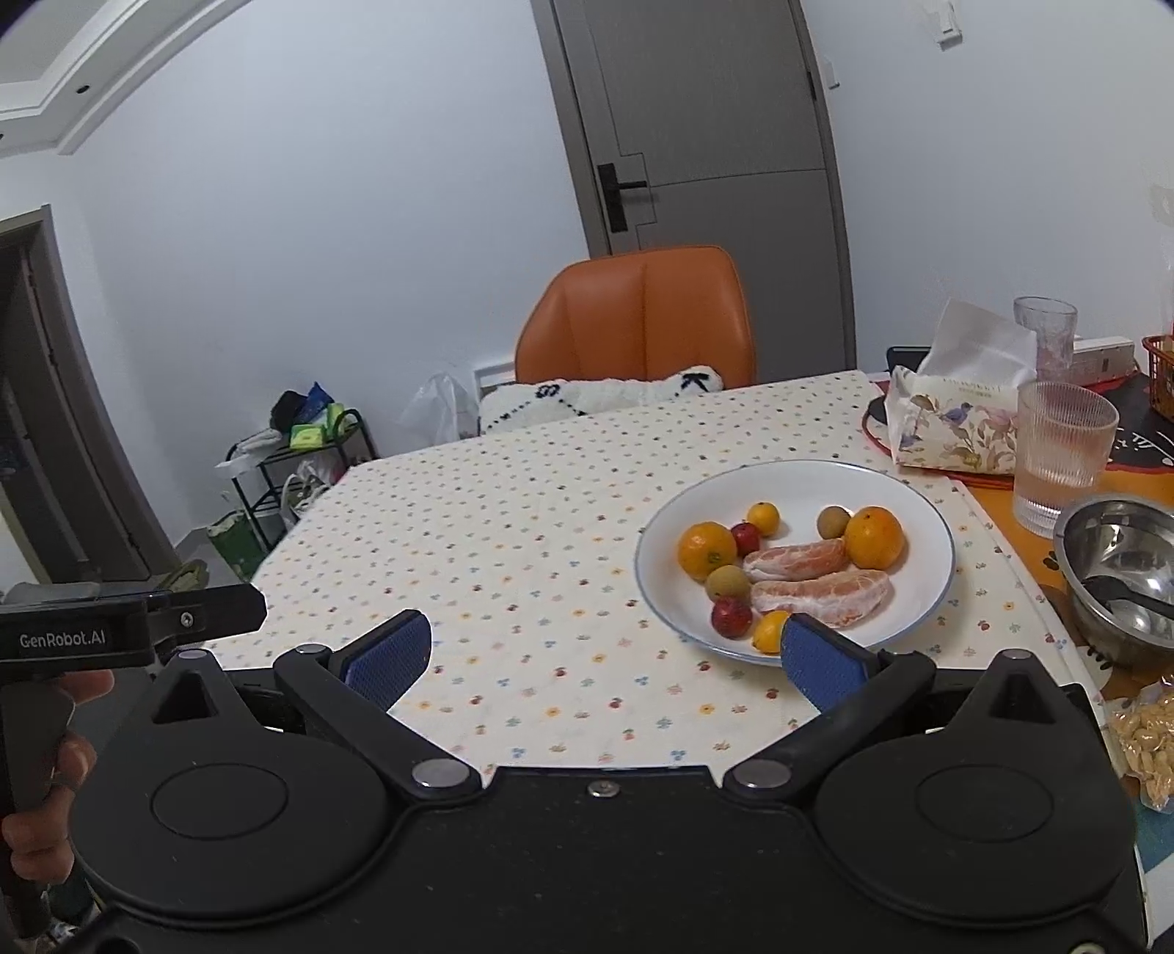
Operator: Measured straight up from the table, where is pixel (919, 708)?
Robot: Approx. 17.3 cm
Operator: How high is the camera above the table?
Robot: Approx. 25.1 cm
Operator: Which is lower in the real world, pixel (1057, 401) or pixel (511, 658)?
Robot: Pixel (511, 658)
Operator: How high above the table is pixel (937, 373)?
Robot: Approx. 8.3 cm
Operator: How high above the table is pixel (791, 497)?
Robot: Approx. 1.9 cm
